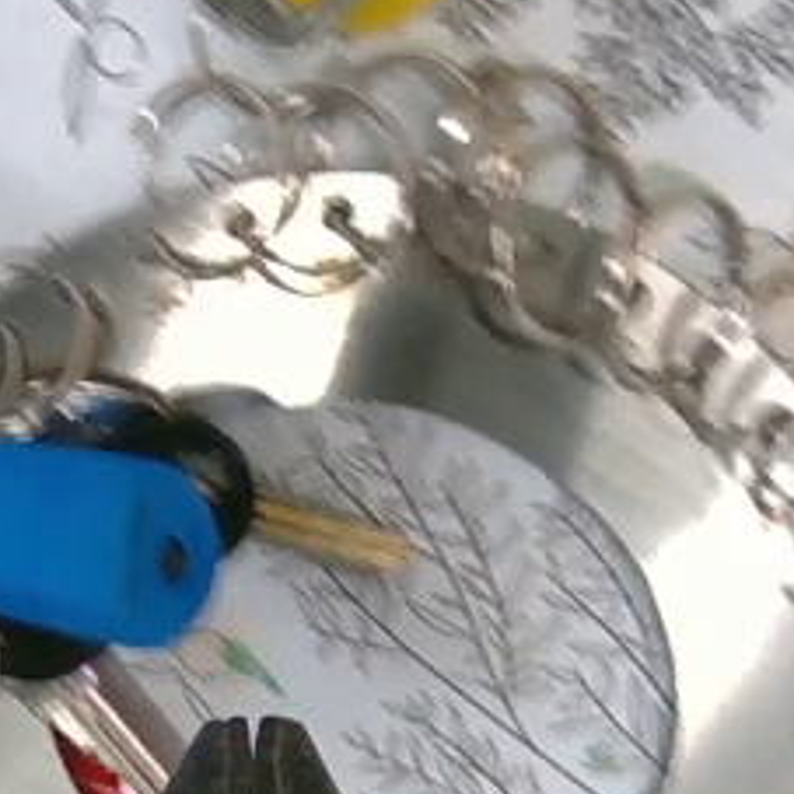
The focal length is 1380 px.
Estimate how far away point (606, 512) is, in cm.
17.0
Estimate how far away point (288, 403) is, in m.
0.173
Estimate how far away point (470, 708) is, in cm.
18.6
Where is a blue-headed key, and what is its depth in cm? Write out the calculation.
Pixel: (82, 543)
Edges: (60, 630), (90, 450)
Size in pixels = √((90 − 60)² + (630 − 450)²) = 182 px
Actual size ≈ 2.2 cm
Depth = focal length × actual size ÷ size in pixels = 1380 × 2.2 ÷ 182 = 16.7 cm
